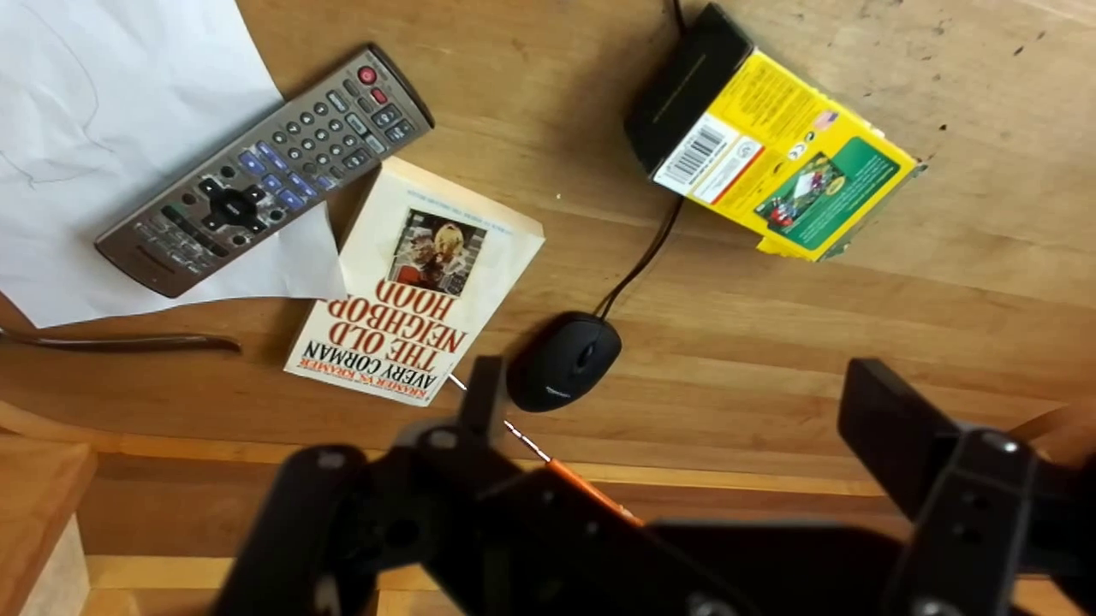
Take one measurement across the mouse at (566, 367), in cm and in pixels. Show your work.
Physical size ≈ 5.9 cm
Edges: (535, 336), (589, 390)
Apparent size = sqrt((589 - 535)^2 + (390 - 336)^2) = 76 px
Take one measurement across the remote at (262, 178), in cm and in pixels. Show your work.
Physical size ≈ 4.9 cm
Edges: (235, 140), (292, 220)
Apparent size = sqrt((292 - 235)^2 + (220 - 140)^2) = 98 px
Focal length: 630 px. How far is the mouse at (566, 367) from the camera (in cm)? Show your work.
Depth = focal length * physical size / apparent size = 630 * 5.9 / 76 = 48.9 cm
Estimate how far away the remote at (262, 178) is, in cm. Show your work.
Depth = focal length * physical size / apparent size = 630 * 4.9 / 98 = 31.5 cm
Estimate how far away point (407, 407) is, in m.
0.51
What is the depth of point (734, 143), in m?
0.31
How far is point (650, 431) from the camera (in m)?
0.57
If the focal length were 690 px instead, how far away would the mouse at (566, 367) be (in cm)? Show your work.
Depth = focal length * physical size / apparent size = 690 * 5.9 / 76 = 53.6 cm
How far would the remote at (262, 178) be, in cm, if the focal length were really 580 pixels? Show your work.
Depth = focal length * physical size / apparent size = 580 * 4.9 / 98 = 29.0 cm
